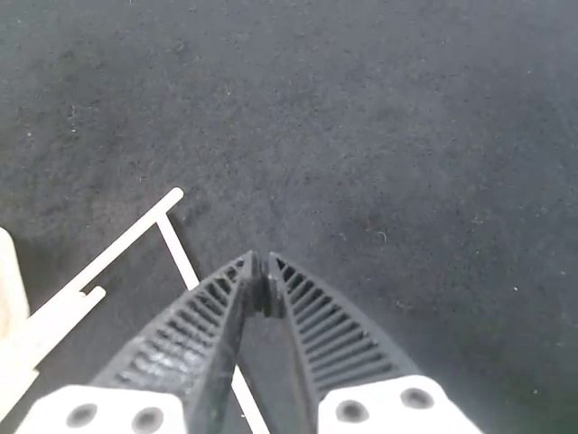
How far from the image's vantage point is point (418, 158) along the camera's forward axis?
196 millimetres

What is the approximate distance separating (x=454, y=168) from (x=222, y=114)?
0.12 m

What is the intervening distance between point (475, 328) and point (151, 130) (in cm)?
18.5

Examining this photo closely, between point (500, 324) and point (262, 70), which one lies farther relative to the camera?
point (262, 70)

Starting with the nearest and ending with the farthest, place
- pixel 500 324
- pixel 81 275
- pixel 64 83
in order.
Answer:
pixel 500 324 → pixel 81 275 → pixel 64 83

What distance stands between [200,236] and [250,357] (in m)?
0.06

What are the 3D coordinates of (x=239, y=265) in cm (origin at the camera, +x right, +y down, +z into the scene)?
(-1.4, 1.7, 13.0)

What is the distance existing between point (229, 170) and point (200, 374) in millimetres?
137

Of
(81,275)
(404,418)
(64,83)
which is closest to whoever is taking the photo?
(404,418)

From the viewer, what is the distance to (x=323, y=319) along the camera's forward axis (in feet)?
0.33

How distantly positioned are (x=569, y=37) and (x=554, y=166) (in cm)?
7.1

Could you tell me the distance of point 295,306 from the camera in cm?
10.7

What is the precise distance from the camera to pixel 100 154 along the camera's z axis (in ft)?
0.74

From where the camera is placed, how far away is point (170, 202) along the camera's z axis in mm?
209

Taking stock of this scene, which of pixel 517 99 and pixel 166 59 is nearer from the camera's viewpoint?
pixel 517 99

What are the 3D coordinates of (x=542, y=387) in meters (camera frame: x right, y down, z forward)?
(0.100, 0.069, 0.159)

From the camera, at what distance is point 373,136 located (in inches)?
7.98

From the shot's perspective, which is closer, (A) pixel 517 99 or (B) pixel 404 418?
(B) pixel 404 418

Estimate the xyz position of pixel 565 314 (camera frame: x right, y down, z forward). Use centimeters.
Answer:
(11.4, 4.2, 16.5)

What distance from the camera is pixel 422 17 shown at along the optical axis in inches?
8.62

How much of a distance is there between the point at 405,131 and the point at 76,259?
0.17 m

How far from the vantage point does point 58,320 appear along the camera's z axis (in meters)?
0.19

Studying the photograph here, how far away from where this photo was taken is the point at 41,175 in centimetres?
22.7
